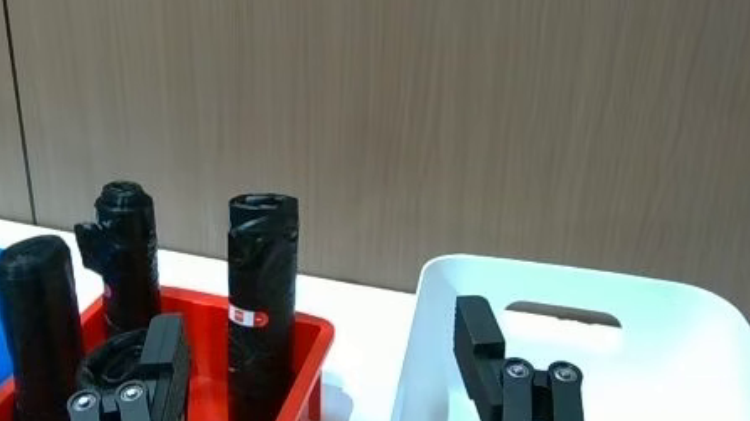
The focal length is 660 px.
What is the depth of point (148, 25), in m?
0.62
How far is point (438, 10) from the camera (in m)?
0.54
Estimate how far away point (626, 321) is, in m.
0.45
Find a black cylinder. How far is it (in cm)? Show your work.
Location: (262, 242)
Opposite edges: (229, 316), (292, 316)
Size in the image = 292 - 229 = 63 px
True size ≈ 4.2 cm
Distance = focal length * true size / size in the image = 660 * 4.2 / 63 = 44.0 cm
